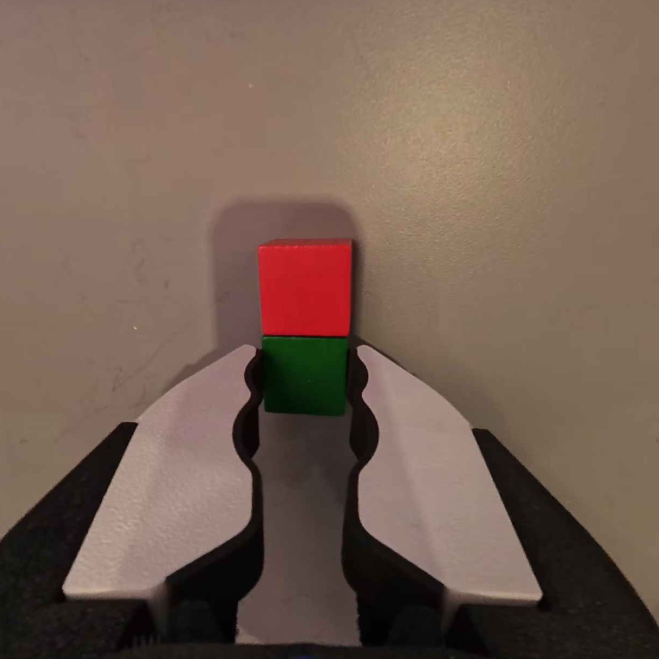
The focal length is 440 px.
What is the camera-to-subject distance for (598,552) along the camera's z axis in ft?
0.222

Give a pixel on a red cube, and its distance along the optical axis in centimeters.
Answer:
(305, 287), 12.2 centimeters

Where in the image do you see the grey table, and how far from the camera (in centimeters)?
(578, 139), 13.3 centimeters

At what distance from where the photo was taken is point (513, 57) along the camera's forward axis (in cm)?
13.0

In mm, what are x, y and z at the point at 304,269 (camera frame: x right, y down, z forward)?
(-7, -15, 121)

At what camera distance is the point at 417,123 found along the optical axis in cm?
13.5

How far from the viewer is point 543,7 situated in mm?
126

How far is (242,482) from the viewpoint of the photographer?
0.077 metres

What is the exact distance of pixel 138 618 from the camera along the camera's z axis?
5.5 cm

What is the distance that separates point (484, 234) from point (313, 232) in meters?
0.053

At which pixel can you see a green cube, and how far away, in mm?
(305, 374), 129 mm

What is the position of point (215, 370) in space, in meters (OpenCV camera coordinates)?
(-0.030, 0.011, 0.110)

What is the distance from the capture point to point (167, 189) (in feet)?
0.469

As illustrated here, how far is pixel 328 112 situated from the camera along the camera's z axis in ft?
0.444
